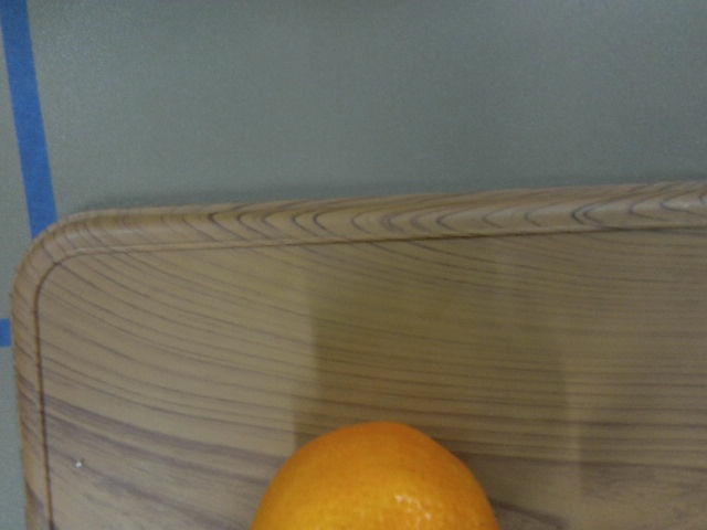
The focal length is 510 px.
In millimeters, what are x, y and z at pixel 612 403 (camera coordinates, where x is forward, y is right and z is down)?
(162, 82, 43)

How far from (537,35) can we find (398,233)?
82 mm

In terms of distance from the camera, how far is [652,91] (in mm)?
170

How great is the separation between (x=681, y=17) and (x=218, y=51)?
0.155m

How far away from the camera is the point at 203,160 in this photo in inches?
6.90

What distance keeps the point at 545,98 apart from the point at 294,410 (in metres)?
0.132

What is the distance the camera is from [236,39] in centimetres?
17.5

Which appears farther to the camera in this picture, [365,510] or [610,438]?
[610,438]

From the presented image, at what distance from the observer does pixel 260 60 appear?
6.87 inches

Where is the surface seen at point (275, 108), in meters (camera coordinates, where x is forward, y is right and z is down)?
(0.174, -0.027, -0.054)

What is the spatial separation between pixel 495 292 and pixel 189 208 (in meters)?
0.103

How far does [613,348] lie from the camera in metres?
0.162

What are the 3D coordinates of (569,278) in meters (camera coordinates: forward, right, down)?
(0.161, 0.067, 0.003)

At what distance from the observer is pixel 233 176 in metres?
0.175

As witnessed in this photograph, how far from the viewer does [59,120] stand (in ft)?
0.580

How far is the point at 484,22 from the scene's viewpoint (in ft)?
0.563

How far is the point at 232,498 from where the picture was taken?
16.8 cm

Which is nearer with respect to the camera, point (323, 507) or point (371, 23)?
point (323, 507)

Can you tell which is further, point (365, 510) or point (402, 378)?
point (402, 378)

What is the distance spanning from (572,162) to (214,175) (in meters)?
0.120

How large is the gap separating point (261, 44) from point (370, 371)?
4.55 inches
